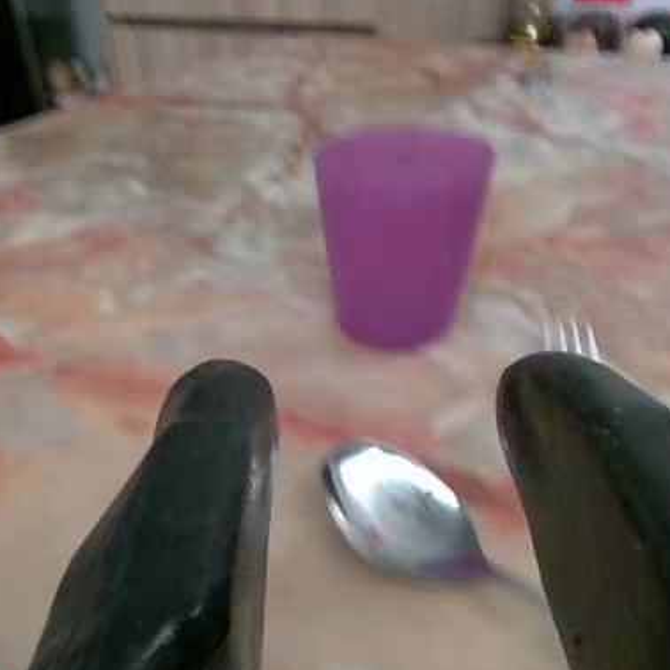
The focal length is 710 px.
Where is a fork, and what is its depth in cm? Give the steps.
Location: (571, 337)
Edge pixels: (541, 330), (598, 344)
Apparent size = sqrt((598 - 541)^2 + (344 - 330)^2) = 59 px
Physical size ≈ 2.6 cm
Depth = focal length * physical size / apparent size = 710 * 2.6 / 59 = 31.3 cm
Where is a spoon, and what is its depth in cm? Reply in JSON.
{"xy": [403, 511], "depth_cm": 22.4}
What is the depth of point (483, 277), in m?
0.376
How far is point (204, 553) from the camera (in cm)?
6.0
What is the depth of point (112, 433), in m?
0.283
